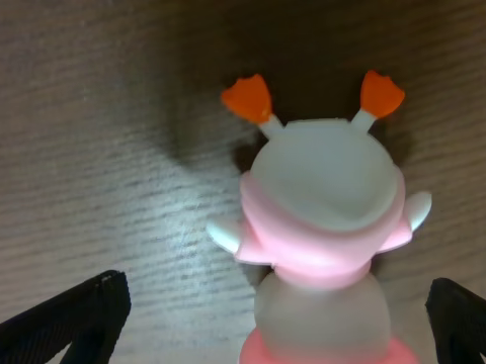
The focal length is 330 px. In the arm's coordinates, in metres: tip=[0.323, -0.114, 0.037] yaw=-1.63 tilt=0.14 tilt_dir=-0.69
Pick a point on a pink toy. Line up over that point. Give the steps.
Pink toy: pixel (331, 215)
Going straight down, the gripper lands at: (271, 269)
Gap right in the image ≈ 0.017 m
Gap up in the image ≈ 0.025 m
Image right, in the arm's axes = (cos(yaw), sin(yaw)) = (cos(-1.63), sin(-1.63)) = (-0.059, -0.998)
Image up, in the arm's axes = (-sin(yaw), cos(yaw)) = (0.998, -0.059)
Move = gap right · image right + gap up · image up = 0.017 · (-0.059, -0.998) + 0.025 · (0.998, -0.059) = (0.024, -0.018) m
Target = tip + move = (0.323, -0.114) + (0.024, -0.018) = (0.347, -0.132) m
Distance to move = √(0.024² + (-0.018)²) = 0.030 m
Lined up to begin with (within 0.02 m)? 0.030 ≥ 0.02, so no
